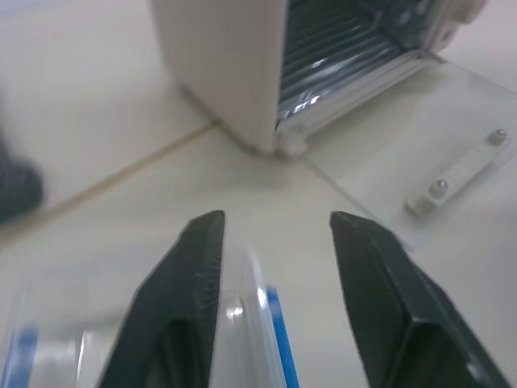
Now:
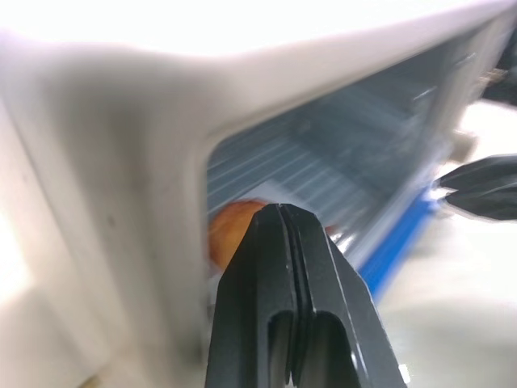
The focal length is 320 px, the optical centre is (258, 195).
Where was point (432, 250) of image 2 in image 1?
[447, 82]
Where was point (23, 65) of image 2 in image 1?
out of view
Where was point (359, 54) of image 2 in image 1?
out of view
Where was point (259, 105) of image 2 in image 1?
out of view
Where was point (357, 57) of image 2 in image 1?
out of view
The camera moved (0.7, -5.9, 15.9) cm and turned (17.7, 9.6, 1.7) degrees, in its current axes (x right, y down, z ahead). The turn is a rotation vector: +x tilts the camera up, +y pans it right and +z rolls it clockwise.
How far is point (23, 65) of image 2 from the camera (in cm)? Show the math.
Same point in image 1: out of view, so can't triangulate
Estimated depth ≈ 6.0 cm
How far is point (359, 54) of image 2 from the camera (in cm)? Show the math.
Same point in image 1: out of view, so can't triangulate
Estimated depth ≈ 8.1 cm
